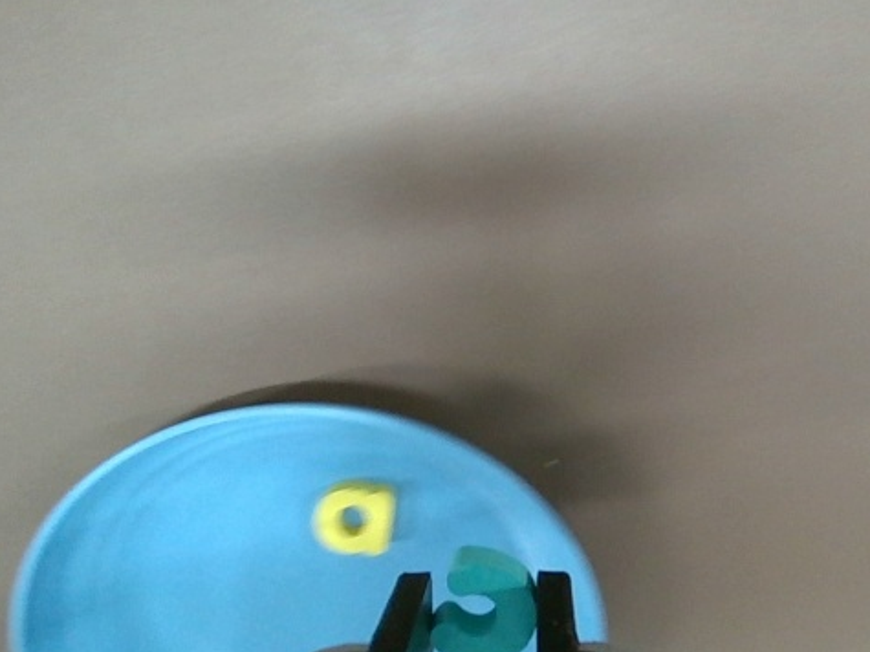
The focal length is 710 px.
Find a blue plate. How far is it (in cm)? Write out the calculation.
Location: (180, 566)
Opposite edges: (11, 606), (541, 500)
Size in pixels = sqrt((541 - 11)^2 + (606 - 500)^2) = 540 px
Actual size: about 17.4 cm
Distance from the camera = focal length * actual size / size in pixels = 710 * 17.4 / 540 = 22.9 cm
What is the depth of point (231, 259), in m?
0.222
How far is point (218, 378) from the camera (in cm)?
23.4
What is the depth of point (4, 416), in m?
0.232
